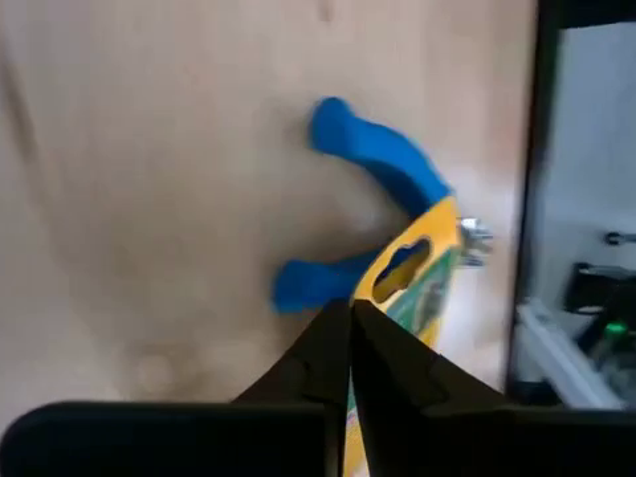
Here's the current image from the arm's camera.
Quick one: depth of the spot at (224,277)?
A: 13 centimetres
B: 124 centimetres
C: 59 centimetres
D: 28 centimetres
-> A
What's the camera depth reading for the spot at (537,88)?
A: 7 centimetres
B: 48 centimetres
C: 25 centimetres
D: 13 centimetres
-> C
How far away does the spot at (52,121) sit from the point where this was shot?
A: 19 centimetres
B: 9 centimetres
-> B
